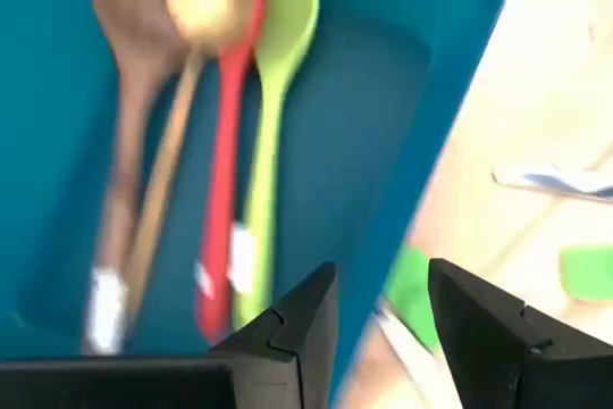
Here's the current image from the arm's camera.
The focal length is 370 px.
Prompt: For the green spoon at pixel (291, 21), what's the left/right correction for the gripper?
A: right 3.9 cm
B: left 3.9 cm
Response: B

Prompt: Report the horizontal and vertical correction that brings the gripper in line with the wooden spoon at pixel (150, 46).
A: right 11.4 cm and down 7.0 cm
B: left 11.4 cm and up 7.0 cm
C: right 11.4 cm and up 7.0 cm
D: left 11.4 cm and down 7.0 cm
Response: B

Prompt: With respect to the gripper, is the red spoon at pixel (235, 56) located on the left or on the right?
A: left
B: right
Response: A

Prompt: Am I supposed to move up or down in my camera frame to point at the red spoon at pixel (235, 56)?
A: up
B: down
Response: A

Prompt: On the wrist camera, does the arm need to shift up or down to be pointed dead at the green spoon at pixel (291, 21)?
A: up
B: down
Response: A

